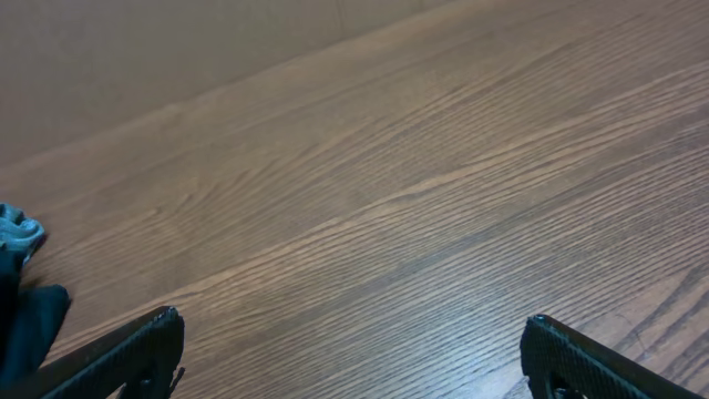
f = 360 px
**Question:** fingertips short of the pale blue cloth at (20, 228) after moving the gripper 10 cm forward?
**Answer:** yep

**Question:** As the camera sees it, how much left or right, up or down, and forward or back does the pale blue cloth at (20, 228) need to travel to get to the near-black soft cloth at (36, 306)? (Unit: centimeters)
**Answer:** right: 8.2 / down: 5.5 / back: 7.4

